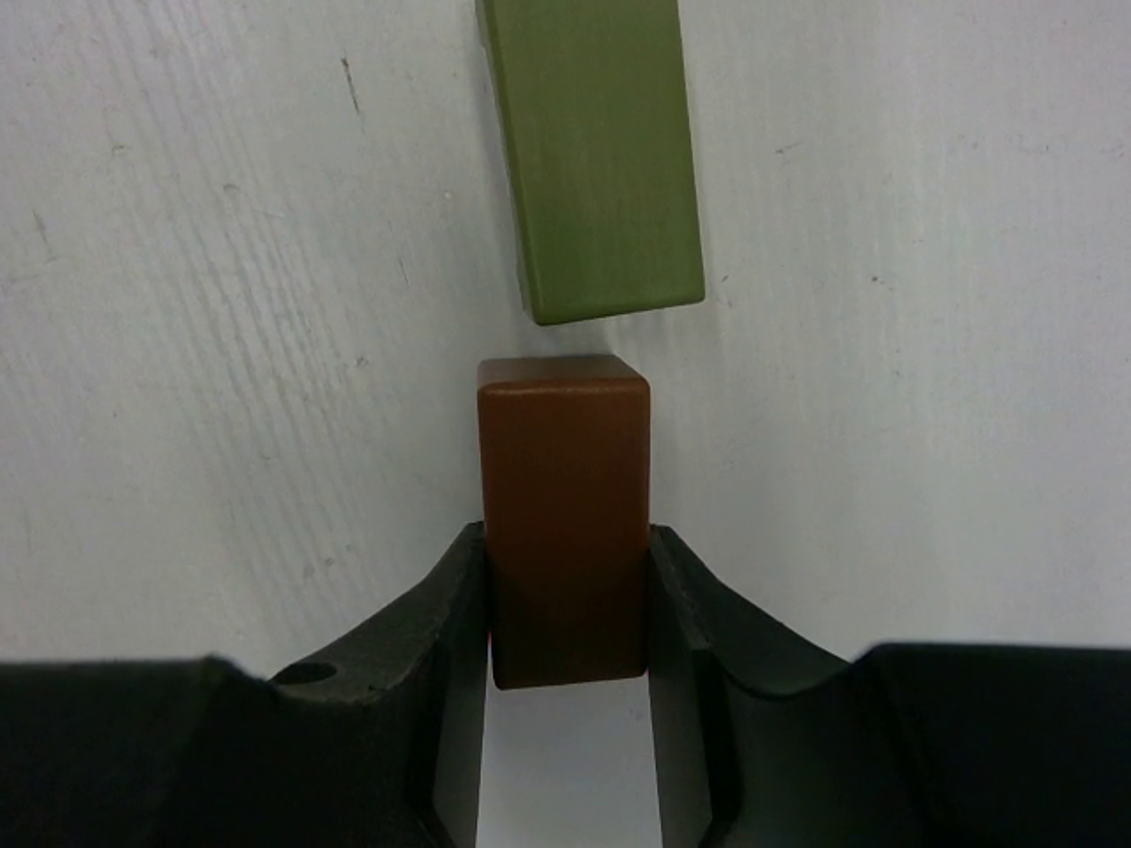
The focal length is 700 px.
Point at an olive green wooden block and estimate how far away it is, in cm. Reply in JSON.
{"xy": [591, 89], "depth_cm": 10.7}
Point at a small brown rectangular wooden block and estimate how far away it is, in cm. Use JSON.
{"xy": [562, 423], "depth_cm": 11.7}
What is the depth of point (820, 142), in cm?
14.1
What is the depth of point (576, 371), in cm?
12.4
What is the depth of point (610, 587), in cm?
12.5
